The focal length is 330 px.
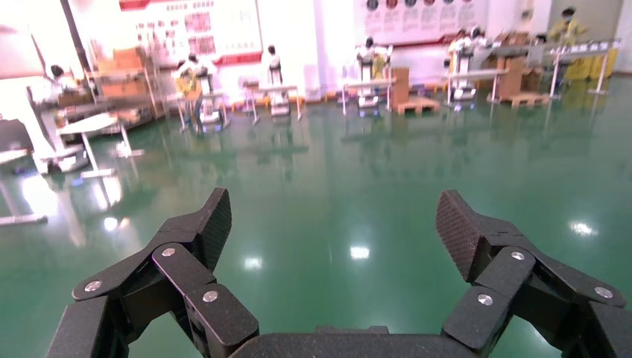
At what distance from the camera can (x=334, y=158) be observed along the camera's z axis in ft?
11.649

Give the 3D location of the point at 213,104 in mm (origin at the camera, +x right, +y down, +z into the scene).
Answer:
(-1662, -1264, 5253)

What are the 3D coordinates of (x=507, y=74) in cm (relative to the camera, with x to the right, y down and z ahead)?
(353.1, -199.7, 592.0)

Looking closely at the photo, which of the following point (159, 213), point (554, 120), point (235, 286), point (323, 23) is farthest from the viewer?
point (323, 23)

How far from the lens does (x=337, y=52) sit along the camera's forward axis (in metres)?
6.393

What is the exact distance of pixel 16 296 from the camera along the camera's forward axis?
2.114m

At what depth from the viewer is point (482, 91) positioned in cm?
628.0

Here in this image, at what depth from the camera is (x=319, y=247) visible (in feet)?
7.562

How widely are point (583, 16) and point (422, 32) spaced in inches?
129.44

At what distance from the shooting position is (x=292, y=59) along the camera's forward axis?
6.023 m

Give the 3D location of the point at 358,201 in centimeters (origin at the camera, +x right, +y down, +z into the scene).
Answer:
(36.7, 15.6, 278.4)

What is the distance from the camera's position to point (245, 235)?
8.148 feet

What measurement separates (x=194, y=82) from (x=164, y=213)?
9.231 feet

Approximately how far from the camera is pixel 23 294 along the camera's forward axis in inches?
83.77

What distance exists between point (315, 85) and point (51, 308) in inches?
210.00

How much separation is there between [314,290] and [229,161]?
224.2 cm

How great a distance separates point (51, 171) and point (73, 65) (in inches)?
85.63

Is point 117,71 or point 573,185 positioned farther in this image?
point 117,71

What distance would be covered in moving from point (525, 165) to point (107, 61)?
614.3 cm

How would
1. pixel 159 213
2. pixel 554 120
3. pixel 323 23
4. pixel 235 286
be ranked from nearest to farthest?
1. pixel 235 286
2. pixel 159 213
3. pixel 554 120
4. pixel 323 23

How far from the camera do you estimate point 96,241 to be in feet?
8.507

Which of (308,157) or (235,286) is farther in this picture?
(308,157)

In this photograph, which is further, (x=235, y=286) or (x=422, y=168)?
(x=422, y=168)
